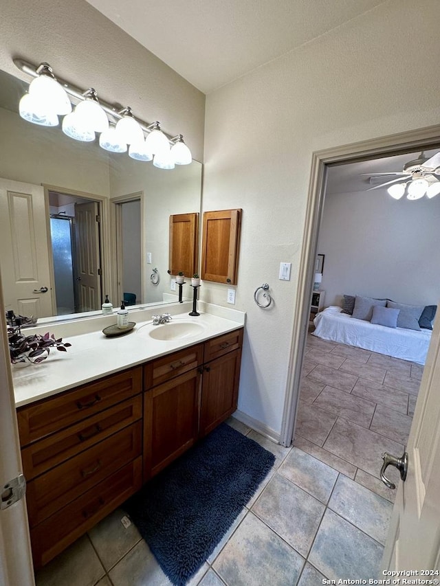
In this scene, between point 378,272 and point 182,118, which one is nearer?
point 182,118

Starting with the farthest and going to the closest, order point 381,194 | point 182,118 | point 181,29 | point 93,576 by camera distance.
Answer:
point 381,194 → point 182,118 → point 181,29 → point 93,576

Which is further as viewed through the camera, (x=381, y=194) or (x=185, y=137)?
(x=381, y=194)

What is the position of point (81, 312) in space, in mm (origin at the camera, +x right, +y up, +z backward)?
(-877, -122, -1480)

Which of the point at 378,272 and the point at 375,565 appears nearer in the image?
the point at 375,565

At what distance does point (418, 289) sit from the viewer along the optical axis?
152 inches

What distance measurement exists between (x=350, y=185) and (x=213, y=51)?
11.1 ft

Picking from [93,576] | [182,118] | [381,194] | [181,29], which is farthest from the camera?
[381,194]

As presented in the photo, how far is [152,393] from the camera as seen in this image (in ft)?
4.13

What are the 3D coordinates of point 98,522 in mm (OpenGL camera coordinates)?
(-623, -1179, -1200)

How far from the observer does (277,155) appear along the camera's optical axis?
1576 millimetres

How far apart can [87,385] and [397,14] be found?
222 centimetres

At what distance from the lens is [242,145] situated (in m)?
1.74

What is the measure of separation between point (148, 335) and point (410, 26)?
2101mm

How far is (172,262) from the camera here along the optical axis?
2.08 metres

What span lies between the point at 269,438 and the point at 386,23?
8.49 feet

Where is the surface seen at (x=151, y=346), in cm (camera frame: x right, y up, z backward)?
(-39, -31, -134)

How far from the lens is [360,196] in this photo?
169 inches

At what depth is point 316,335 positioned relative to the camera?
163 inches

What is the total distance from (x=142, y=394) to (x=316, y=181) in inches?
62.3

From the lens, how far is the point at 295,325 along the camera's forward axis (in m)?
1.60

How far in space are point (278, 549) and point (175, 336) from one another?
4.29ft

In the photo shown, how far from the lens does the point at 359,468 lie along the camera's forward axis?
1615 mm
